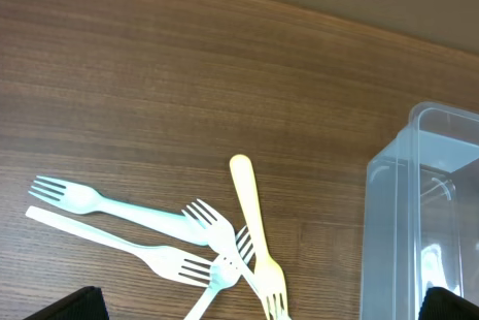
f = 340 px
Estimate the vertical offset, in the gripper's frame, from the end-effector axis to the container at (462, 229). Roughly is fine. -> Down 14 cm
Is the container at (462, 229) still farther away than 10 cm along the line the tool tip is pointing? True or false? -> True
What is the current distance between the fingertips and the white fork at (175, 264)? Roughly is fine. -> 21 cm
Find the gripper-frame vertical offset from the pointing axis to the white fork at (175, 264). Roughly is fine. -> Down 12 cm
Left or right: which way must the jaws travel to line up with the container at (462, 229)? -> Right
